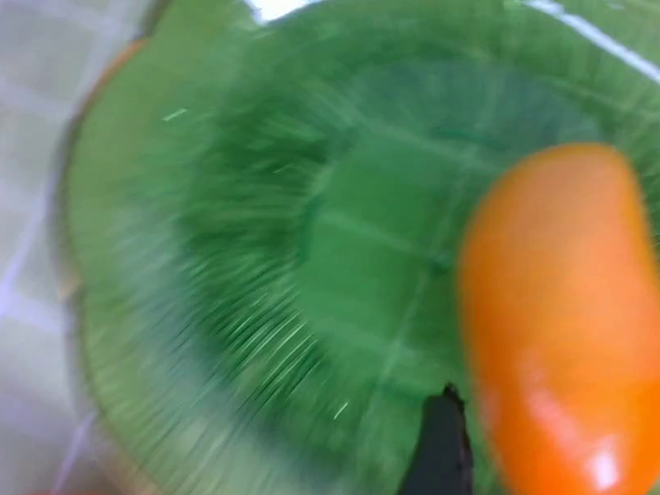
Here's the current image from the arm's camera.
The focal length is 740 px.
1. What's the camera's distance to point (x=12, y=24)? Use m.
0.292
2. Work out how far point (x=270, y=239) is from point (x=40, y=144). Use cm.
9.4
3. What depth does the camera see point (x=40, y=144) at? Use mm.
284
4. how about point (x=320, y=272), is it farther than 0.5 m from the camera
no
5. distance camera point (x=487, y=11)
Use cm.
26.0
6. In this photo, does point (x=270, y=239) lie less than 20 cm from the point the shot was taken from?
no
